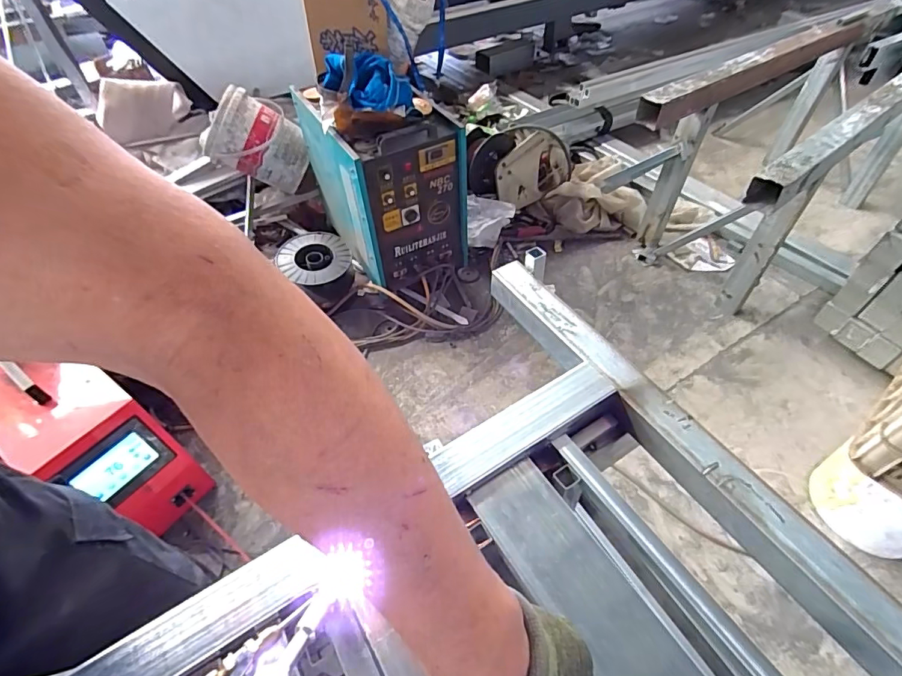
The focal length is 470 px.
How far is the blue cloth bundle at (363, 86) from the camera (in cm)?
129.0
